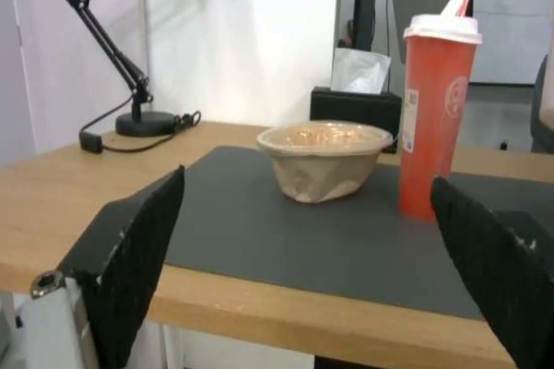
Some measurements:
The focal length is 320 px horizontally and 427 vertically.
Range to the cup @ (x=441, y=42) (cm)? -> Estimated at 35.9 centimetres.
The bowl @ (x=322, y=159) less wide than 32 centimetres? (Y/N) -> Y.
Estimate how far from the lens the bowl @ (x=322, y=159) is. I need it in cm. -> Estimated at 40.5 centimetres.
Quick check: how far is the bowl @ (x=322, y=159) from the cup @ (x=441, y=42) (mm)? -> 167 millimetres or so.
